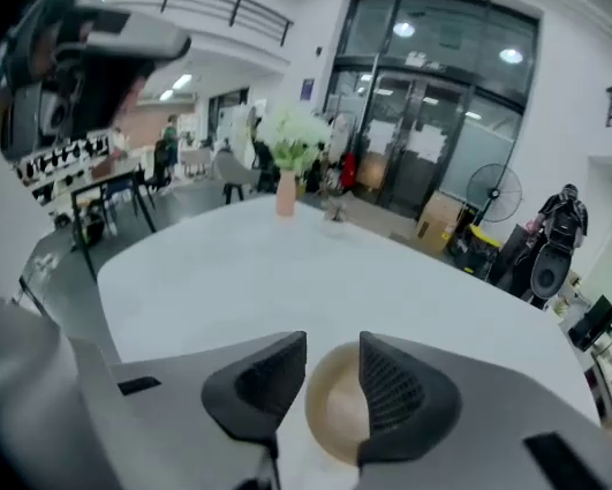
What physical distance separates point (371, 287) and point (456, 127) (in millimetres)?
3442

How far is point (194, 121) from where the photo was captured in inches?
219.06

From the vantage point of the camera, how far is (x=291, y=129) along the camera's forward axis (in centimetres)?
34.6

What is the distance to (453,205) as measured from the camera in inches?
83.38

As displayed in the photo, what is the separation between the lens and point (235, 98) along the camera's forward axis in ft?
15.675

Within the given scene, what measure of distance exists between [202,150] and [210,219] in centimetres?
561.2

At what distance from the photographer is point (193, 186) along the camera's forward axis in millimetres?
3436

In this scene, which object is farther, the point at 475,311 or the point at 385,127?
the point at 385,127

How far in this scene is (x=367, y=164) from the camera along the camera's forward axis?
127.22 inches

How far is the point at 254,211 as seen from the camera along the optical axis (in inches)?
22.50

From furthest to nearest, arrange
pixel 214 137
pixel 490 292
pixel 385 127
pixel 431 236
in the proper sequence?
pixel 214 137, pixel 385 127, pixel 431 236, pixel 490 292

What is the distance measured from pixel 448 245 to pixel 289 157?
3.170 m

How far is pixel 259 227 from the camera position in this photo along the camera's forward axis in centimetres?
49.2

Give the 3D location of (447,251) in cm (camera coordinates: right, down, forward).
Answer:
(222.1, 10.0, 221.8)

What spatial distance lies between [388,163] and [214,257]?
3.506 meters

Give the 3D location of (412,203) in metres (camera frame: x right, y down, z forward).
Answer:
(2.010, -0.819, 2.927)

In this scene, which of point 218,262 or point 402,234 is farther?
point 402,234
